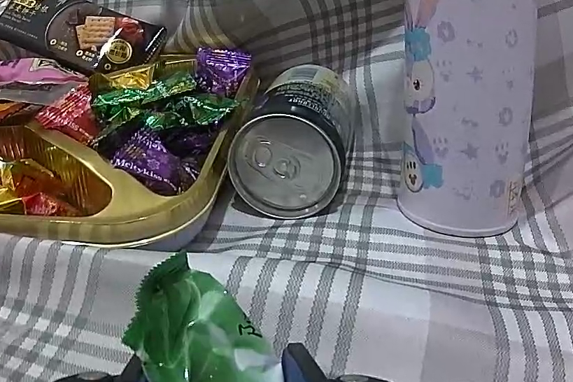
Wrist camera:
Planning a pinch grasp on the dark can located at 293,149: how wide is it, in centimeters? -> 5 cm
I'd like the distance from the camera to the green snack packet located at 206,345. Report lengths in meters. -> 0.13 m
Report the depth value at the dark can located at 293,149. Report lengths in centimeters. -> 24 cm
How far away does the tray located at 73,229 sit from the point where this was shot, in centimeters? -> 21 cm
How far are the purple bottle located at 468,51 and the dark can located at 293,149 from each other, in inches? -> 4 in
